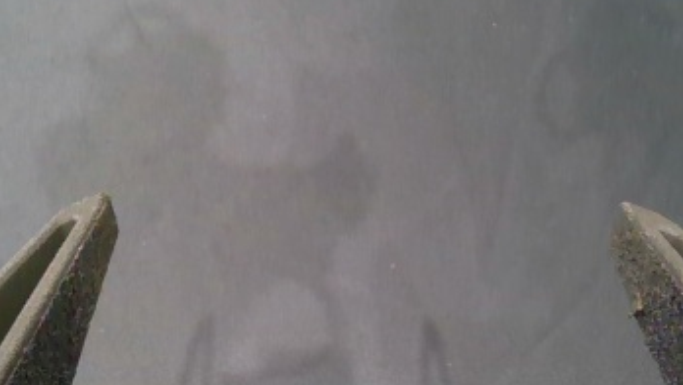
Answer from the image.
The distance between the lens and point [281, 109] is 0.323 m.
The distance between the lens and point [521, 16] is 0.349 m.
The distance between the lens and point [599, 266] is 0.323 m.
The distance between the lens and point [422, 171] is 0.324 m.
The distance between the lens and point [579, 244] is 0.325 m.
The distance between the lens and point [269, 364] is 0.295 m.
